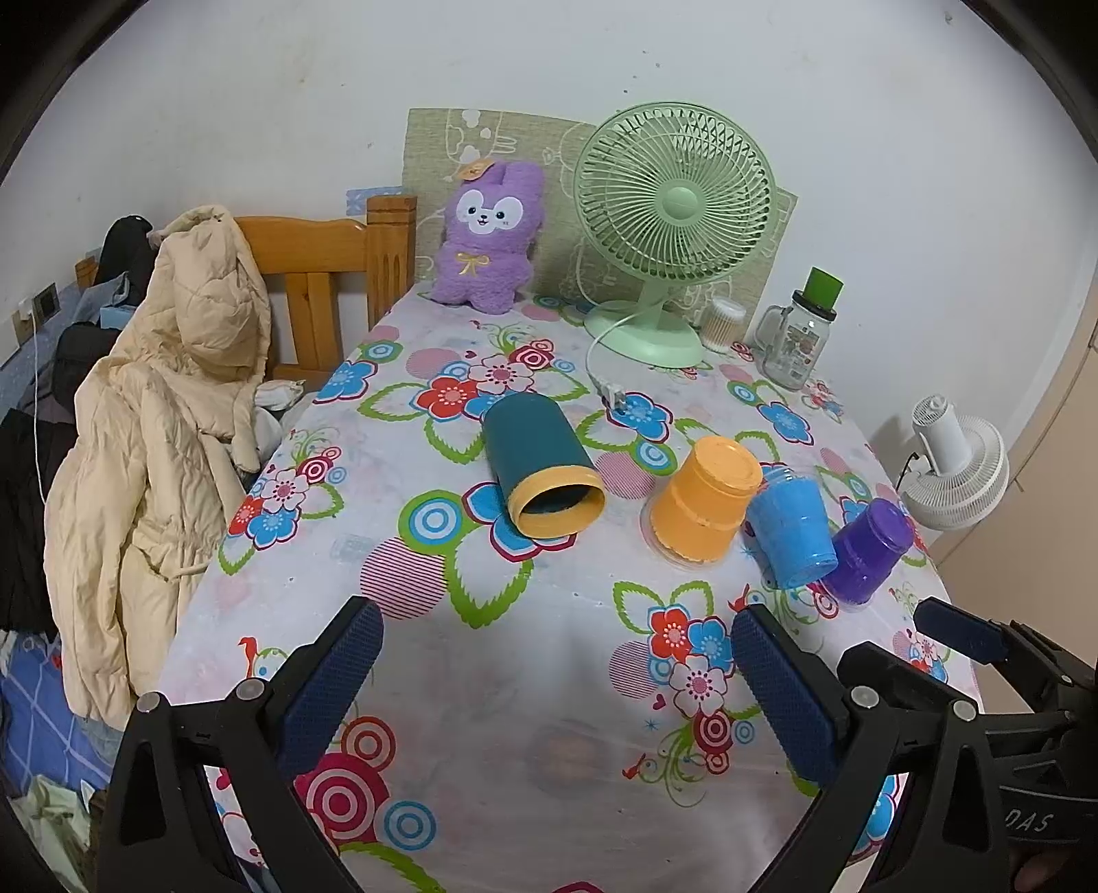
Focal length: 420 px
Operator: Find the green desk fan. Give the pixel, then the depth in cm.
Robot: column 669, row 227, 36 centimeters
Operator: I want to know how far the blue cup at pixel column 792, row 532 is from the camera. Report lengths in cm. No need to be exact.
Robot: Approximately 27 centimeters.
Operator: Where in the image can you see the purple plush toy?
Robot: column 487, row 237
